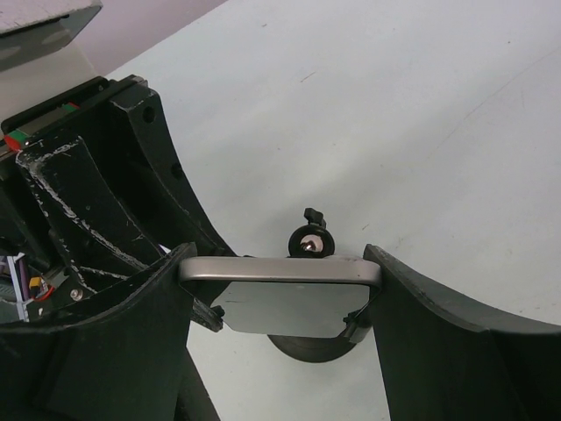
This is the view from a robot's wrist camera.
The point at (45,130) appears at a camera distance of 131 mm.
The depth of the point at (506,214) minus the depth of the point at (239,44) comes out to -185 mm.
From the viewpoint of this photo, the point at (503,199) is 366 mm away.
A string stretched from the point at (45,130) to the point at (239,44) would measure 477 mm.
